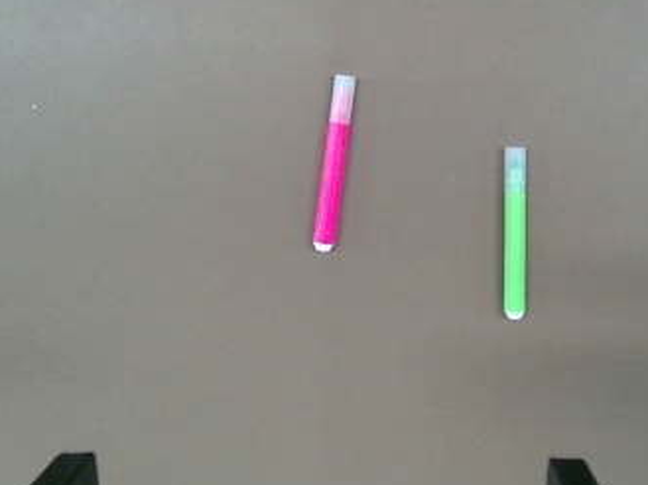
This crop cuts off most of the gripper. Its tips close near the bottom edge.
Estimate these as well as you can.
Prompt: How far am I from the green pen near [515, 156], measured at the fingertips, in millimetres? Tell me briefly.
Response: Around 437mm to the green pen near [515, 156].

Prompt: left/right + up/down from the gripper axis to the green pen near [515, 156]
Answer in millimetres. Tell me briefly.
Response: It's 116mm right and 44mm up in the gripper's frame.

